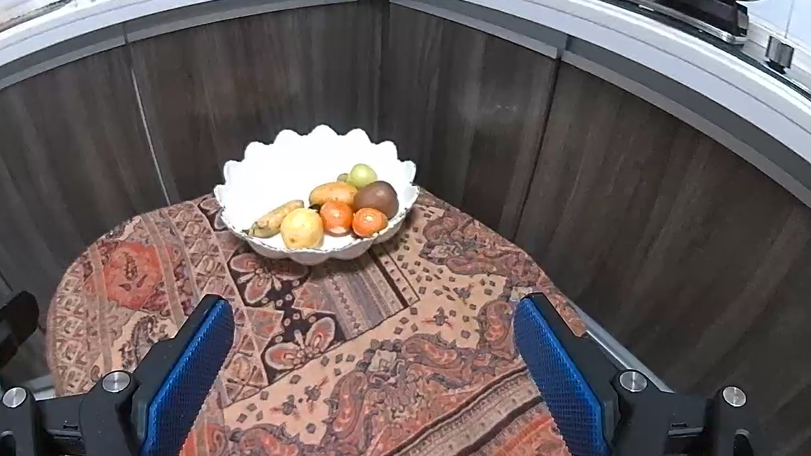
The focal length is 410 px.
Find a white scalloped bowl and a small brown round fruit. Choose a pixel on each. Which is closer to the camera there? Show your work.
White scalloped bowl: pixel (282, 171), depth ≈ 63.4 cm
Small brown round fruit: pixel (380, 194), depth ≈ 54.8 cm
Comparison: 54.8 < 63.4
Closer to the camera: small brown round fruit
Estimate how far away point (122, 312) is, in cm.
42.4
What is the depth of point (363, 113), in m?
0.810
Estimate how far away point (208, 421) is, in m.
0.330
